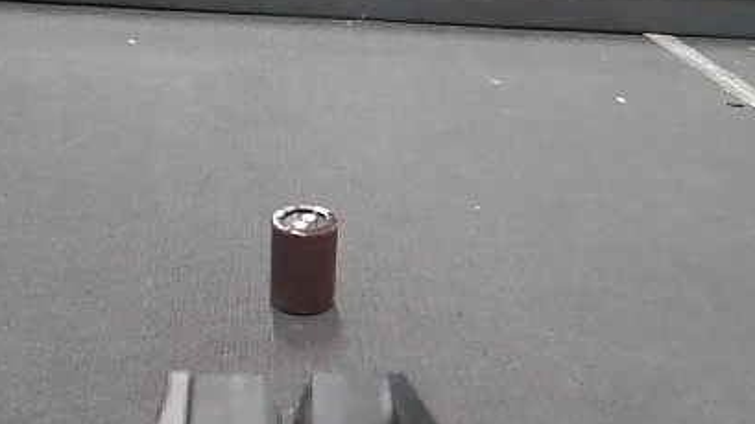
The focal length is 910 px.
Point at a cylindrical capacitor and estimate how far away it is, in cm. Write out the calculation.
Location: (305, 260)
Endpoints: (302, 314), (306, 206)
Apparent size = √((306 − 302)² + (314 − 206)²) = 108 px
Real size ≈ 4.9 cm
Distance = focal length × real size / apparent size = 910 × 4.9 / 108 = 41.3 cm
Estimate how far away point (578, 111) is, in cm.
68.7
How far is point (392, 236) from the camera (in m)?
0.48
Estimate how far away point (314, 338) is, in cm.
39.3
